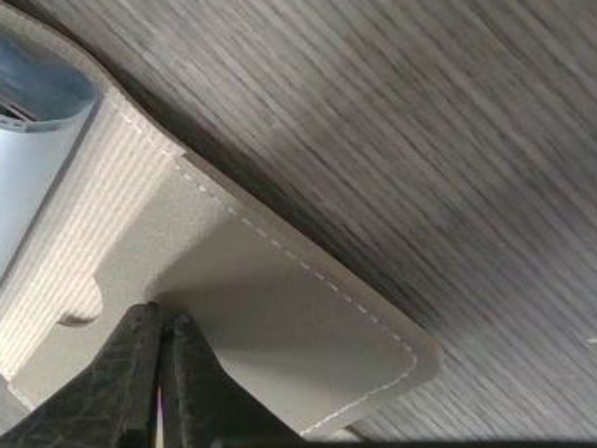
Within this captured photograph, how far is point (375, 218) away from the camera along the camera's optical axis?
12.7 centimetres

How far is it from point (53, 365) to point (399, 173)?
4.07 inches

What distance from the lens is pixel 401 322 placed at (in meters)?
0.135

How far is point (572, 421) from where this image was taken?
0.467ft

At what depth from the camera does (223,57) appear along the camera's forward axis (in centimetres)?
11.6

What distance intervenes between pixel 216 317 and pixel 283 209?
0.092 ft

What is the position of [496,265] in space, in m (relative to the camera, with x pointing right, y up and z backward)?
(0.031, -0.007, -0.126)

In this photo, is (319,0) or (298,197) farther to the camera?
(298,197)

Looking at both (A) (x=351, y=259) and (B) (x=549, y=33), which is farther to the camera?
(A) (x=351, y=259)

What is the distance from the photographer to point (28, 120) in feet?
0.379

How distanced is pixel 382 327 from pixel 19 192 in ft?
0.225

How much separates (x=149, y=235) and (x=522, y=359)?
0.231ft

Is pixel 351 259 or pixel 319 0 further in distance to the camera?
pixel 351 259

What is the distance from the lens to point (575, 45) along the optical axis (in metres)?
0.101

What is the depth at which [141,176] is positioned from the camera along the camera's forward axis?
0.131 meters

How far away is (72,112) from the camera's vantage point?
0.119 meters

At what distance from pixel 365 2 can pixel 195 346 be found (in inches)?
2.28

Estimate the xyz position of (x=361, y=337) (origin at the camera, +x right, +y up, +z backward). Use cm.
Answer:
(1.1, -2.1, -13.7)

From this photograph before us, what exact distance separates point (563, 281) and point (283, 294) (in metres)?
0.046

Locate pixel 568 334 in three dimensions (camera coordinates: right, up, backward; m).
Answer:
(0.044, -0.018, -0.130)

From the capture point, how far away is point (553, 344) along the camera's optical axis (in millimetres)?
133
